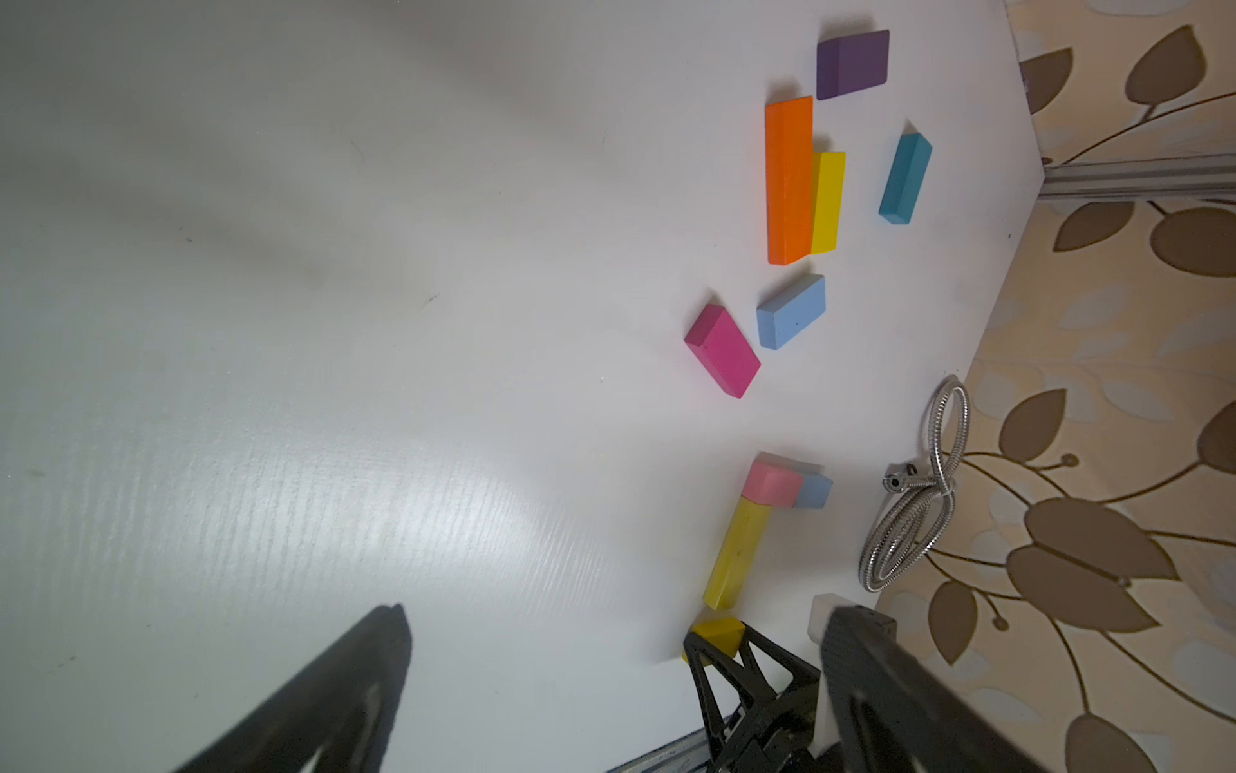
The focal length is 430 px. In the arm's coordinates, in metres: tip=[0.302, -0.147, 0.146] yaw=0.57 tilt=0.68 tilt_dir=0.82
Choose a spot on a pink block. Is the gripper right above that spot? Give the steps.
Pink block: at (774, 480)
Going straight down, the gripper lands at: (437, 431)
Offset right in the picture ≈ 0.242 m
Offset up in the picture ≈ -0.098 m
Picture right, in the arm's axes = (cos(yaw), sin(yaw)) = (cos(0.57), sin(0.57)) = (0.842, 0.540)
Picture up, in the arm's axes = (-sin(yaw), cos(yaw)) = (-0.540, 0.842)
Move = offset right · picture right + offset up · picture up = 0.242 · (0.842, 0.540) + (-0.098) · (-0.540, 0.842) = (0.257, 0.048) m
New position = tip + move = (0.302, -0.147) + (0.257, 0.048) = (0.559, -0.099) m
Distance to move = √(0.257² + 0.048²) = 0.261 m
Lined up (within 0.02 m)? 0.261 ≥ 0.02, so no
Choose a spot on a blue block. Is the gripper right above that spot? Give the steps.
Blue block: at (814, 489)
Going straight down, the gripper lands at: (437, 431)
Offset right in the picture ≈ 0.307 m
Offset up in the picture ≈ -0.128 m
Picture right, in the arm's axes = (cos(yaw), sin(yaw)) = (cos(0.57), sin(0.57)) = (0.842, 0.540)
Picture up, in the arm's axes = (-sin(yaw), cos(yaw)) = (-0.540, 0.842)
Move = offset right · picture right + offset up · picture up = 0.307 · (0.842, 0.540) + (-0.128) · (-0.540, 0.842) = (0.328, 0.058) m
New position = tip + move = (0.302, -0.147) + (0.328, 0.058) = (0.630, -0.089) m
Distance to move = √(0.328² + 0.058²) = 0.333 m
Lined up (within 0.02 m)? 0.333 ≥ 0.02, so no
